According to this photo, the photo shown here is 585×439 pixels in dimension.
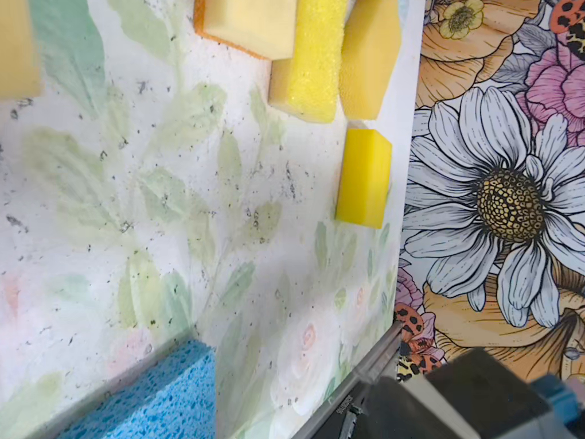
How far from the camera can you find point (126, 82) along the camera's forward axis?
0.146m

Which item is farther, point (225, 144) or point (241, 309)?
point (241, 309)

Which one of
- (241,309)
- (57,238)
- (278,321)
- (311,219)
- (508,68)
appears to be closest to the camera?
(57,238)

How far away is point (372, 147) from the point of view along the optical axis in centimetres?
39.4

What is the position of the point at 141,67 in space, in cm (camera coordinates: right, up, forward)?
(-6.5, 6.2, 15.3)

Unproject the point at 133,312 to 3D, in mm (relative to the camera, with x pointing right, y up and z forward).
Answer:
(-74, -41, 171)

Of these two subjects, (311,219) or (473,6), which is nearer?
(311,219)

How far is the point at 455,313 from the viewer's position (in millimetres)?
753

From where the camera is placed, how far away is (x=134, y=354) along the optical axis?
175mm

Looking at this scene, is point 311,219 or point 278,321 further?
point 311,219

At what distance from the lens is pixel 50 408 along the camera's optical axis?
5.39 inches

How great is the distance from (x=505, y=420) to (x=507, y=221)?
2.005ft

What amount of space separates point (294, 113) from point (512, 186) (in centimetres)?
53.3

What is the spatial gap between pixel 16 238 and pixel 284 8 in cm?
18.0

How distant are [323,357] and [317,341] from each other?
0.031 m

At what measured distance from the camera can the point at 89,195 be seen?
138 mm

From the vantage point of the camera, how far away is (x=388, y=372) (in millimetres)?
691

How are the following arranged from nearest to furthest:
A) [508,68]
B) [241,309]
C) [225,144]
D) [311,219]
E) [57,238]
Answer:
[57,238] → [225,144] → [241,309] → [311,219] → [508,68]

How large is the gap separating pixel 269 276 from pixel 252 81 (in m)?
0.130

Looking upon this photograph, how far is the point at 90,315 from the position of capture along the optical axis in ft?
0.486

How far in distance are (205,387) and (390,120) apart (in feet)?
1.396

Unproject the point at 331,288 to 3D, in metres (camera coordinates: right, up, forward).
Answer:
(0.032, -0.062, 0.417)

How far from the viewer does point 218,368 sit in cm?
24.5
